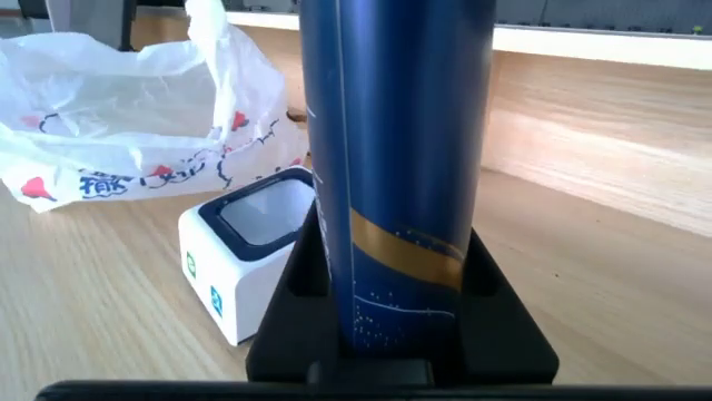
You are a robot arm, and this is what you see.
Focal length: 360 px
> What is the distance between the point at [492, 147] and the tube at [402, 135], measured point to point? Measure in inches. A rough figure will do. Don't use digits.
Eighteen inches.
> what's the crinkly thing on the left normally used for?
carrying shopping or other items
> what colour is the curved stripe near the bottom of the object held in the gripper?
it's gold.
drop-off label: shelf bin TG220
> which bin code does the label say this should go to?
it should go to bin TG220.
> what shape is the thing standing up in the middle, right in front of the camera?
it's a cylinder.
